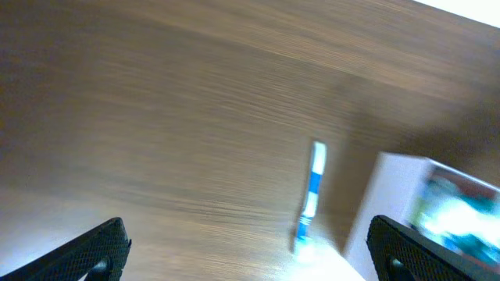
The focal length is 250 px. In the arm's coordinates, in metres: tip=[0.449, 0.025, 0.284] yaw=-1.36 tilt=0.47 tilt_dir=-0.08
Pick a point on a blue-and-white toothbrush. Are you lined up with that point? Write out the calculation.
Blue-and-white toothbrush: pixel (302, 246)
Spot straight below the gripper: (222, 161)
Error right in the picture ≈ 0.128 m
Error up in the picture ≈ -0.136 m
Picture right, in the arm's axes = (cos(yaw), sin(yaw)) = (cos(-1.36), sin(-1.36)) = (0.209, -0.978)
Picture up, in the arm's axes = (-sin(yaw), cos(yaw)) = (0.978, 0.209)
Move = error right * picture right + error up * picture up = 0.128 * (0.209, -0.978) + (-0.136) * (0.978, 0.209) = (-0.106, -0.154) m
Target = tip + move = (0.449, 0.025) + (-0.106, -0.154) = (0.343, -0.129) m
Length of the move = sqrt((-0.106)^2 + (-0.154)^2) = 0.187 m
Lined up (within 0.02 m)? 0.187 >= 0.02, so no
